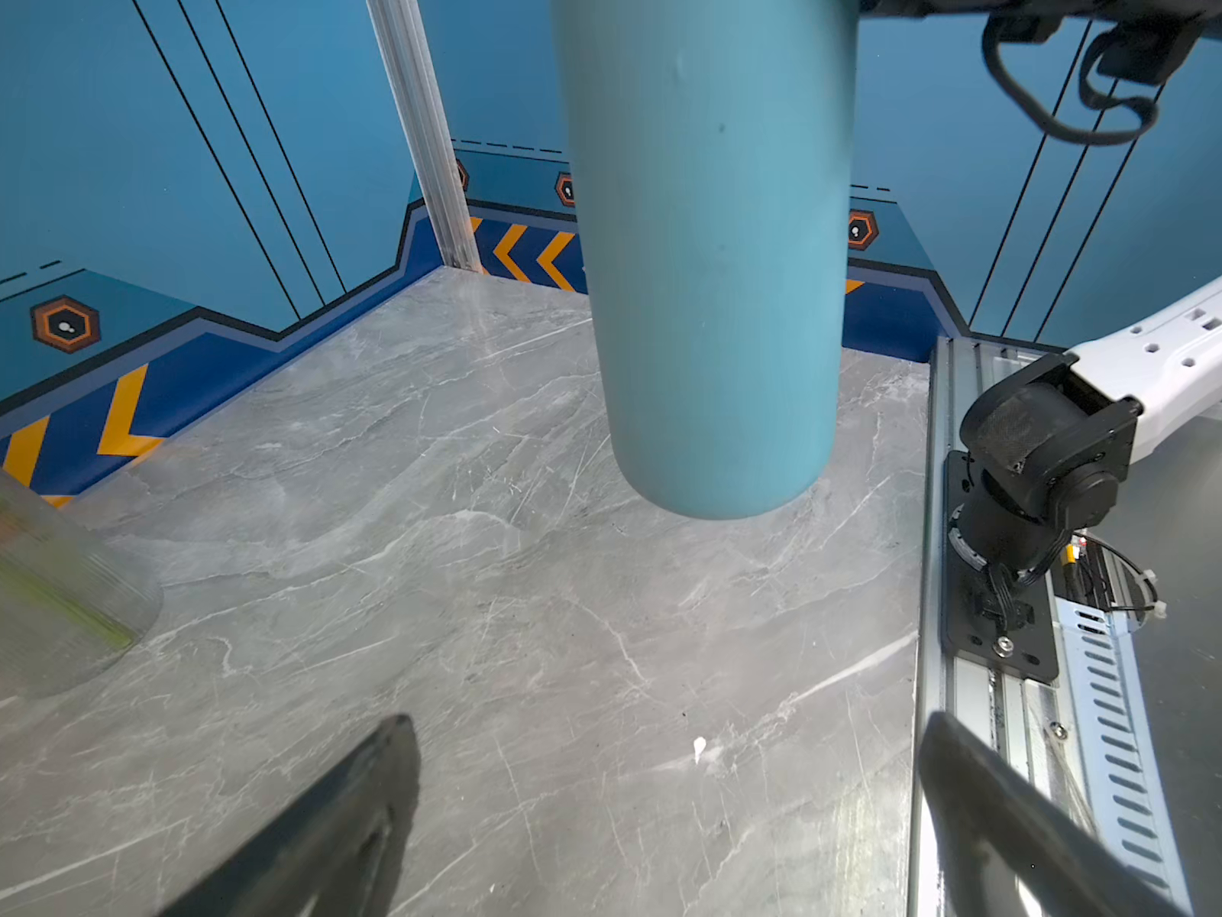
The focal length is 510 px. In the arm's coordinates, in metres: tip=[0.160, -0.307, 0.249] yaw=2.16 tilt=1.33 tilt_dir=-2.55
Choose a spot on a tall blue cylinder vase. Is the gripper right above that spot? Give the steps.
Tall blue cylinder vase: at (707, 90)
Going straight down, the gripper lands: below the picture
Offset right in the picture ~ 0.010 m
Offset up in the picture ~ 0.100 m
Picture right, in the arm's axes = (cos(yaw), sin(yaw)) = (cos(2.16), sin(2.16)) = (-0.556, 0.831)
Picture up, in the arm's axes = (-sin(yaw), cos(yaw)) = (-0.831, -0.556)
Move = offset right * picture right + offset up * picture up = 0.010 * (-0.556, 0.831) + 0.100 * (-0.831, -0.556) = (-0.089, -0.047) m
Goal = tip + move = (0.160, -0.307) + (-0.089, -0.047) = (0.071, -0.354) m
Length of the move = sqrt((-0.089)**2 + (-0.047)**2) = 0.101 m
Lined up (within 0.02 m)? 0.101 >= 0.02, so no
